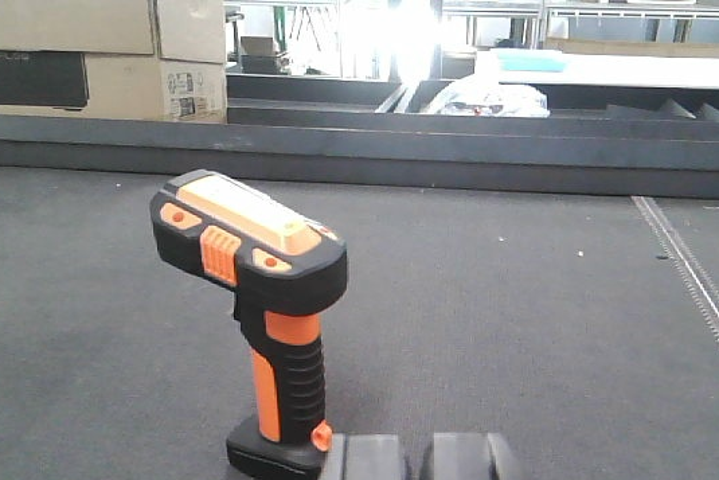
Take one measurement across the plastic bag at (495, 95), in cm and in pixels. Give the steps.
Real size ≈ 27.1 cm
Opposite edges: (438, 93), (546, 98)
Size in the image = √((546 − 438)² + (98 − 93)²) = 108 px
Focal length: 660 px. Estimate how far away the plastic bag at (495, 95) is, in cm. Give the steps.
Depth = focal length × real size ÷ size in the image = 660 × 27.1 ÷ 108 = 165.6 cm
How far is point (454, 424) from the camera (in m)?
0.48
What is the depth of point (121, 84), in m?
0.94
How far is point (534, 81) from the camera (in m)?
1.89
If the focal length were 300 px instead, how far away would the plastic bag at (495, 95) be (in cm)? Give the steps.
Depth = focal length × real size ÷ size in the image = 300 × 27.1 ÷ 108 = 75.3 cm
